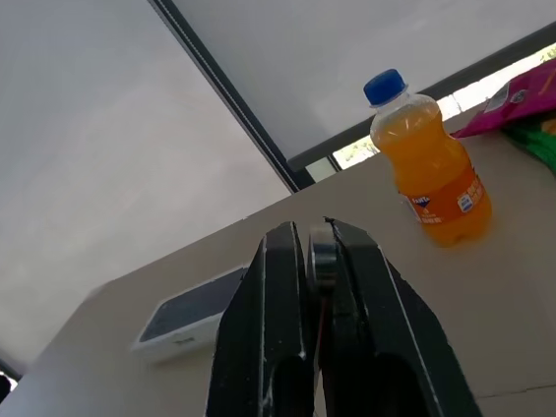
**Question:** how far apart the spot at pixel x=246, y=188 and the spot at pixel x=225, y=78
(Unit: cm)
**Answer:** about 25 centimetres

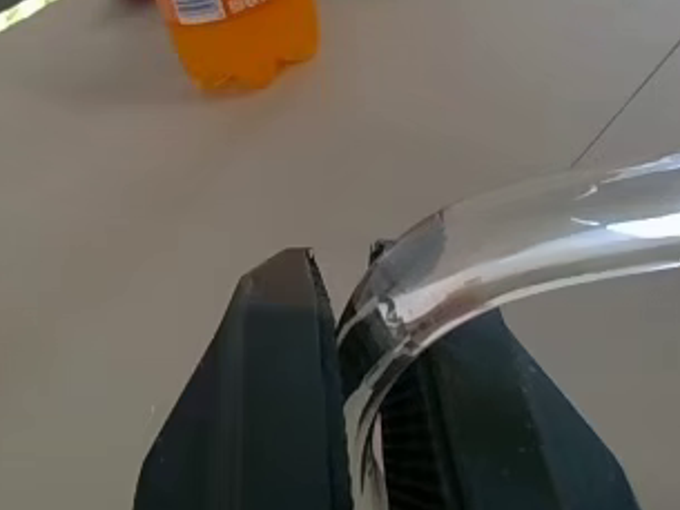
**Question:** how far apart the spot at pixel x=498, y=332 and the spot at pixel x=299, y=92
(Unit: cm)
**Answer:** about 31 centimetres

